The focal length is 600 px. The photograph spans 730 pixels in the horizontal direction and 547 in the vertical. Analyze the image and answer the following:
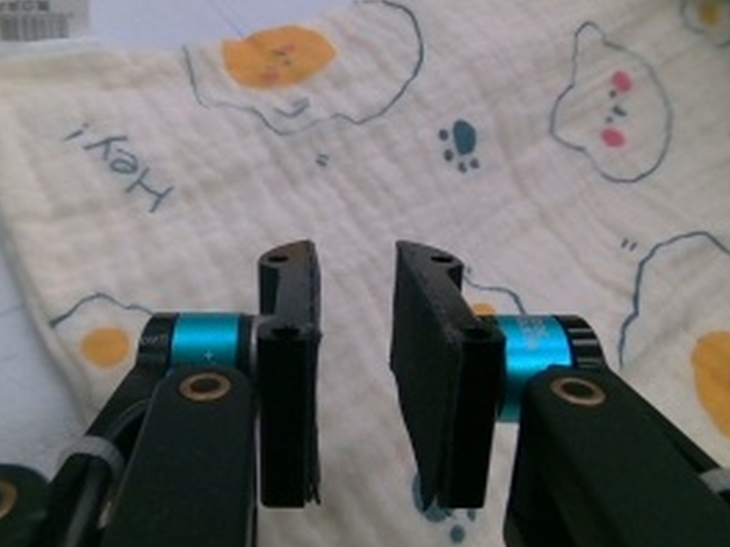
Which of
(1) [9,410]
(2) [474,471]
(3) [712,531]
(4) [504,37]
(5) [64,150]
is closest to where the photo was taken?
(3) [712,531]

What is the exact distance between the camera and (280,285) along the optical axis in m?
0.089

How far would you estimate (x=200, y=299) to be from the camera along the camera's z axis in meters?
0.139

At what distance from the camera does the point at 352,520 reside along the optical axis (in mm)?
123

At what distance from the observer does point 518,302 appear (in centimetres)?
16.9

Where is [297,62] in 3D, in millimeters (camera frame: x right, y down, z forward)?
(-23, -71, 198)

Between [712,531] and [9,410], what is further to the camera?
[9,410]

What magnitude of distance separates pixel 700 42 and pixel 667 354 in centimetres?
16.7

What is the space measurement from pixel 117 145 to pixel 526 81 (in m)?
0.145

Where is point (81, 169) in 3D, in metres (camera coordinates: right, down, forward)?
(-0.074, -0.027, 0.149)

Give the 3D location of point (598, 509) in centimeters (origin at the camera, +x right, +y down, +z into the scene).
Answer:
(2.0, 2.1, 5.6)

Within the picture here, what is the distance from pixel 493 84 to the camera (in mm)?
215

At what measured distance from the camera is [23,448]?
10.9 centimetres

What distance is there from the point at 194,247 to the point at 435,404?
8.7 centimetres

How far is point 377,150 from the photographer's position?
187 mm

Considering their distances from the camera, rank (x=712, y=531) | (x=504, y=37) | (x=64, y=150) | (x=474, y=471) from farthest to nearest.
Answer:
(x=504, y=37) > (x=64, y=150) > (x=474, y=471) > (x=712, y=531)

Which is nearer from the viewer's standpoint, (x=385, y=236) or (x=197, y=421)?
(x=197, y=421)

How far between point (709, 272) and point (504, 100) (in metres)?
0.085

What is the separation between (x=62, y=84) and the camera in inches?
6.41

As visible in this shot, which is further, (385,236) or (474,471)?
(385,236)

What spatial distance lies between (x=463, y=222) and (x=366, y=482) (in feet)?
0.275

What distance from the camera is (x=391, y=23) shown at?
219 millimetres

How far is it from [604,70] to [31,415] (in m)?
0.232
